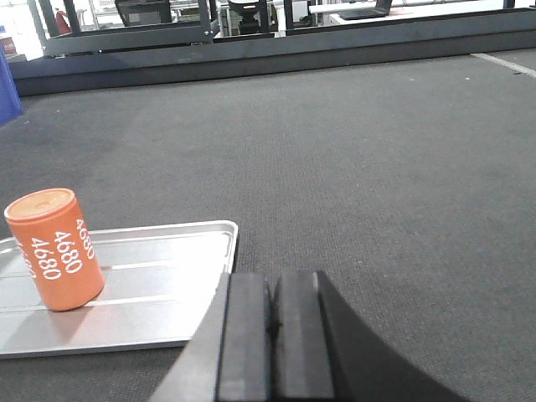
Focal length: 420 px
Out of the silver tray located at x=162, y=270 and the orange capacitor located at x=45, y=219, closest to the camera is the orange capacitor.
The distance from the orange capacitor located at x=45, y=219 to the silver tray located at x=162, y=270 is 0.101 m.
The estimate for the length of the orange capacitor located at x=45, y=219 is 0.090 m.
